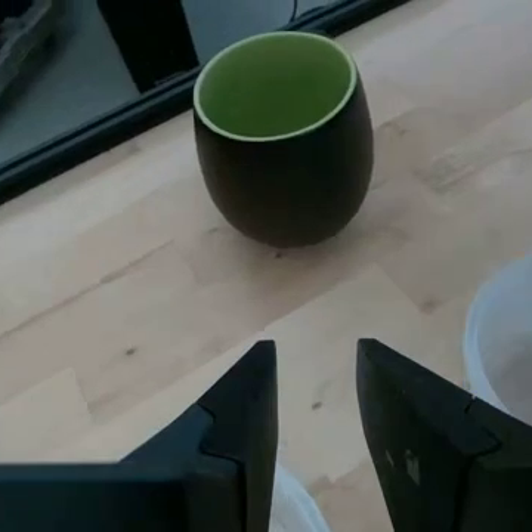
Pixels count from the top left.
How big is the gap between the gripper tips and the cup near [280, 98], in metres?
0.208 m.
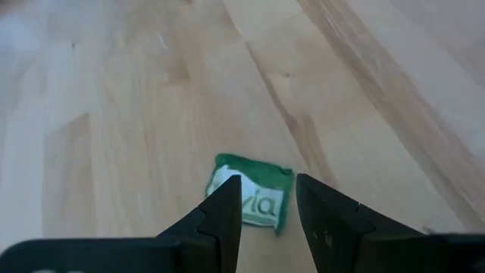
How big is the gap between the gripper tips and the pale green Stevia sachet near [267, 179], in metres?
0.021 m.
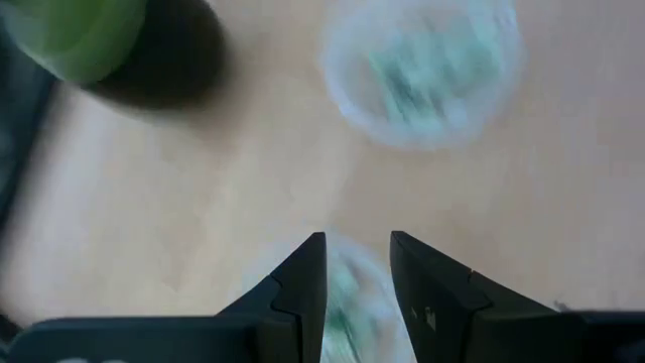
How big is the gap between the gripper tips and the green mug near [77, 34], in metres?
0.219 m.
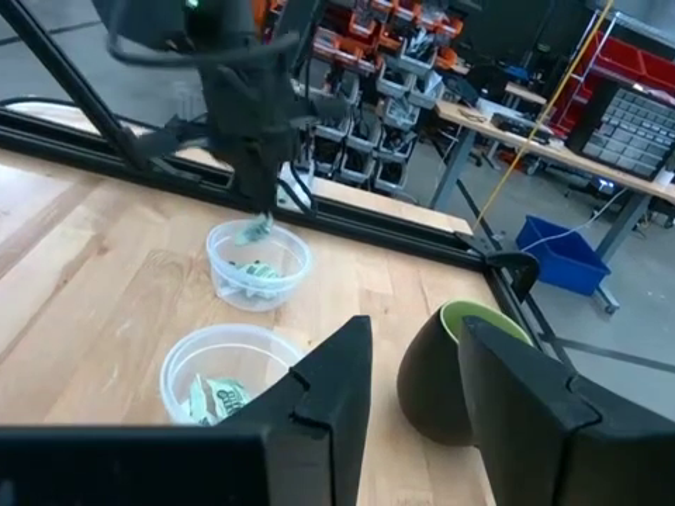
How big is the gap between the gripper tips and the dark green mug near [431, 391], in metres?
0.268 m.
